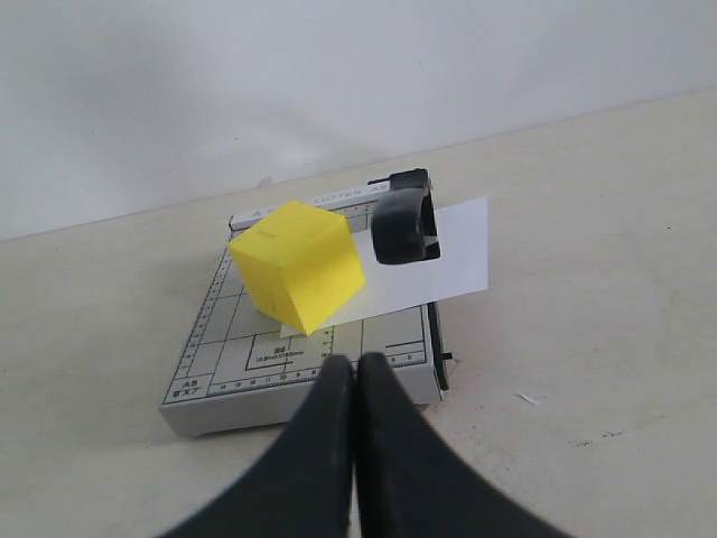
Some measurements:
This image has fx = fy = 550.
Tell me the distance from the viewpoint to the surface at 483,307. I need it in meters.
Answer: about 0.408 m
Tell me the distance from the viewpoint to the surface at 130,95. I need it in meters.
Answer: about 0.615 m
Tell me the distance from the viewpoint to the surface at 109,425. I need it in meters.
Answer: about 0.414 m
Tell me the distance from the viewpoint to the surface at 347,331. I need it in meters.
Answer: about 0.368 m
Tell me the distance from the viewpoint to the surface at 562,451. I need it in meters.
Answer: about 0.302 m
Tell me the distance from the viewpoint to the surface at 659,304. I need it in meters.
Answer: about 0.366 m
